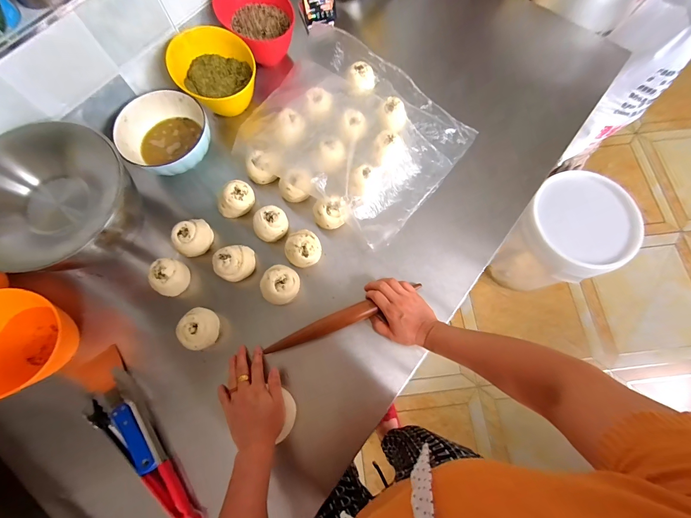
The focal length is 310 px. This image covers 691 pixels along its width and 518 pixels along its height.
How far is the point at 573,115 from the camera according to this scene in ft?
2.39

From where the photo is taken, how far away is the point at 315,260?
58.6cm

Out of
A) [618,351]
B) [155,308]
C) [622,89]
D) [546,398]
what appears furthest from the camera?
[618,351]

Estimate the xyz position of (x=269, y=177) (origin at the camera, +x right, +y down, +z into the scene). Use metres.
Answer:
(-0.155, -0.166, 0.634)

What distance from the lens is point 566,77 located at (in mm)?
815

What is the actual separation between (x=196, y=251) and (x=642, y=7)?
119.1 cm

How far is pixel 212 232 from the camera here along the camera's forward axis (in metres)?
0.62

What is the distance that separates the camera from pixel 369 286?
0.58 meters

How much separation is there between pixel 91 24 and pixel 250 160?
0.34 meters

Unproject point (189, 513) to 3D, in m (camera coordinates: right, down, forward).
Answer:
(-0.241, 0.395, 0.483)

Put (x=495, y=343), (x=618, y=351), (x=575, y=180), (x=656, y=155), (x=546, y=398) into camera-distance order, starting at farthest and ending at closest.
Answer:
(x=656, y=155) > (x=618, y=351) > (x=575, y=180) > (x=495, y=343) > (x=546, y=398)

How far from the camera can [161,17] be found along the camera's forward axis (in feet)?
2.02

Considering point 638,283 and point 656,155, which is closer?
point 638,283

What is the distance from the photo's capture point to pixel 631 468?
0.23 m

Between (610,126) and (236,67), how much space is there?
111.1cm

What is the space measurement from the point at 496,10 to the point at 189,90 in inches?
34.17

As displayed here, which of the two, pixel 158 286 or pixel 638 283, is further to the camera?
pixel 638 283

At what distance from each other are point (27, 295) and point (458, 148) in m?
0.88

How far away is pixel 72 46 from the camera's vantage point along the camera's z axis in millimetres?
543

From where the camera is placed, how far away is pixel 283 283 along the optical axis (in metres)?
0.55

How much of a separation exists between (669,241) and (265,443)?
1870mm

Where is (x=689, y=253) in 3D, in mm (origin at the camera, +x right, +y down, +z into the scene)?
(1544, -25, 1395)

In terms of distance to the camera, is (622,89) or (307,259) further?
(622,89)
